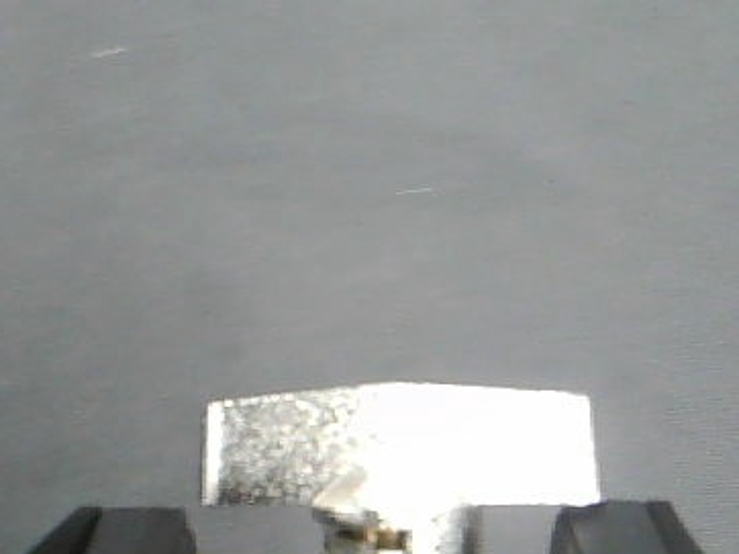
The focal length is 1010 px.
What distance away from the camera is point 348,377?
41.2cm

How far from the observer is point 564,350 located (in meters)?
0.419

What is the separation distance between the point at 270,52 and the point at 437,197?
11.7 centimetres

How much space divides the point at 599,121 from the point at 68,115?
0.823ft

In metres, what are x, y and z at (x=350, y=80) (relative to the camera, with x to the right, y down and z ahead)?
(-0.010, -0.096, 0.493)

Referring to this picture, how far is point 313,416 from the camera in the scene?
0.108 m

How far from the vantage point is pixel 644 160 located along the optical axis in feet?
1.538

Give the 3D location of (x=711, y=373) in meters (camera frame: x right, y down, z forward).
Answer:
(0.139, 0.039, 0.412)

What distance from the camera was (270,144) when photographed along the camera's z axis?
1.545 feet

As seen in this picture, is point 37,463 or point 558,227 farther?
point 558,227

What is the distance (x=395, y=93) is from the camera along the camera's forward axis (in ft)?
1.604

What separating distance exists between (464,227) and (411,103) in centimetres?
7.5

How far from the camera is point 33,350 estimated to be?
1.362 feet

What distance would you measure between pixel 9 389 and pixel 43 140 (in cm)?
12.5

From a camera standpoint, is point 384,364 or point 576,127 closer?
point 384,364

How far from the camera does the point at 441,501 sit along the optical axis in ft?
0.360

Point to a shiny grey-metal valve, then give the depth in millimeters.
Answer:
(401, 446), 107 millimeters
